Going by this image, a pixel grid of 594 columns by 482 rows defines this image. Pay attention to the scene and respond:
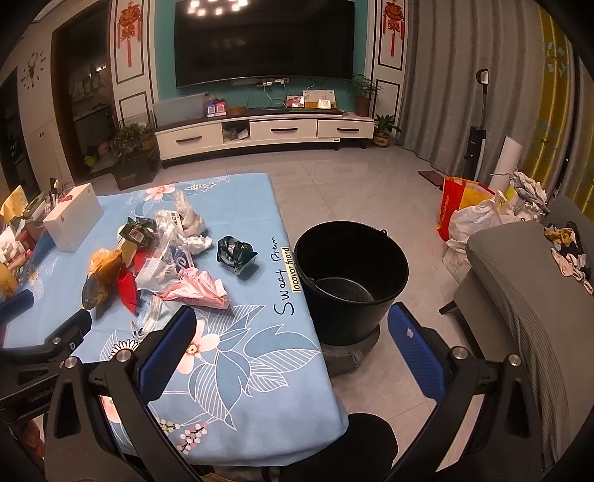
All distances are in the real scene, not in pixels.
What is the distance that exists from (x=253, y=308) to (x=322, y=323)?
5.52 inches

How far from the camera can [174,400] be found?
0.220 metres

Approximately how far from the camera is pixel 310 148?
2079mm

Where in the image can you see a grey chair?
(520,297)

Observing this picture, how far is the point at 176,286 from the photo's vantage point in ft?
1.049

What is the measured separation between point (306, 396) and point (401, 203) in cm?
141.8

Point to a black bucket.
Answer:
(349,274)

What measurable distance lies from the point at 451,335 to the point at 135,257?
104.4cm

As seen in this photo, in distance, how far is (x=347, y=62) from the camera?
168.3 centimetres

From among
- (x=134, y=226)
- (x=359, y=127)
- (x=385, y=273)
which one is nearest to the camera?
(x=134, y=226)

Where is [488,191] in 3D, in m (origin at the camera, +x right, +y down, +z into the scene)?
(1.110, -0.281, 0.935)

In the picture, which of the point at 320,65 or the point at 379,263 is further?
the point at 320,65

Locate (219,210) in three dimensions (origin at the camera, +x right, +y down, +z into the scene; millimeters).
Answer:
(-185, -76, 542)

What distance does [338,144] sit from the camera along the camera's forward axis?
2.141 metres

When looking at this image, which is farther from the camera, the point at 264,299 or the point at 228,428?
the point at 264,299

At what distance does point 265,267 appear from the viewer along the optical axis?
40.8 centimetres

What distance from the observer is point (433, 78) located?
61.69 inches

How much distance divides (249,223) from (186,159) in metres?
1.777

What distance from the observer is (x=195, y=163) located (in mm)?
1852
